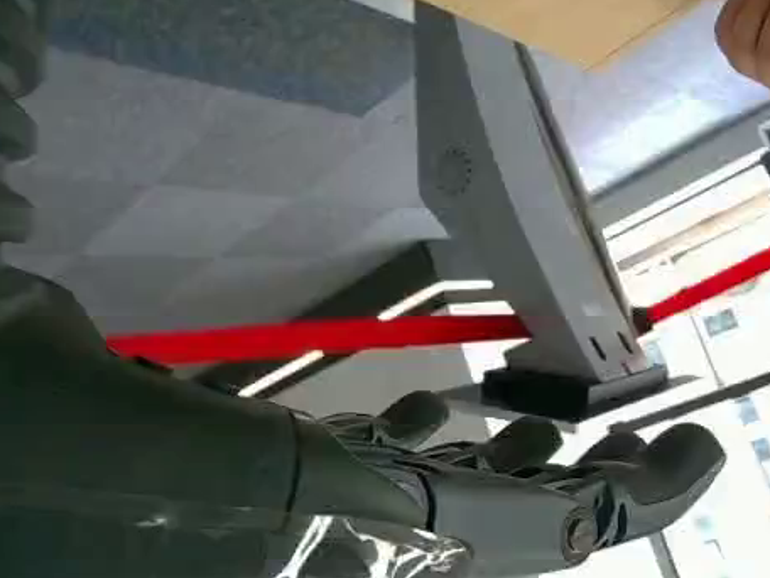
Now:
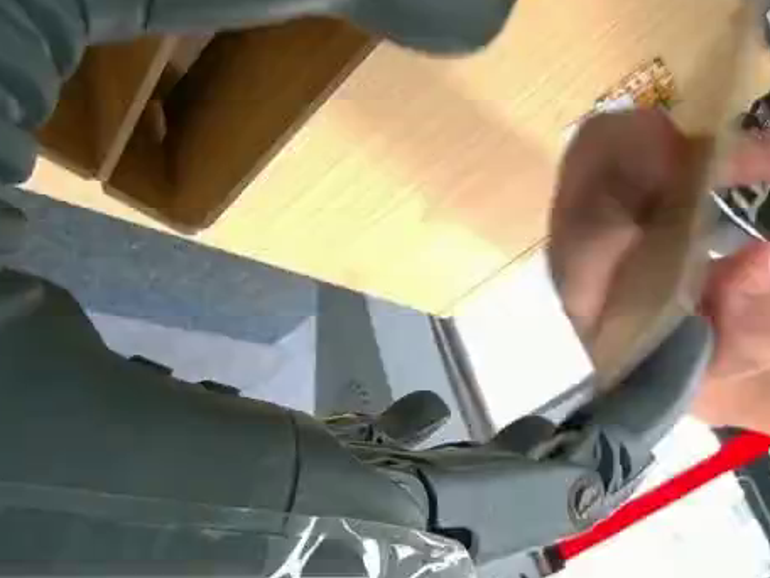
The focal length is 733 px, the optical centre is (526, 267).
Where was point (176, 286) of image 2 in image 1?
[268, 53]
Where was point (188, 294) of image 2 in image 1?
[280, 62]
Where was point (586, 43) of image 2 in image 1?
out of view
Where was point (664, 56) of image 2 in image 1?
out of view
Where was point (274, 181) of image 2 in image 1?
out of view
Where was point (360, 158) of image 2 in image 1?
out of view
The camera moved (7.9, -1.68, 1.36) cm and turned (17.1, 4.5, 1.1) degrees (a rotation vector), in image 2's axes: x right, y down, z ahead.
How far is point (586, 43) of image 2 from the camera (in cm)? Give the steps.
Same point in image 1: out of view, so can't triangulate
Depth: about 45.0 cm
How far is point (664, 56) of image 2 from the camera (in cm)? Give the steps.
Same point in image 1: out of view, so can't triangulate
Depth: about 49.0 cm
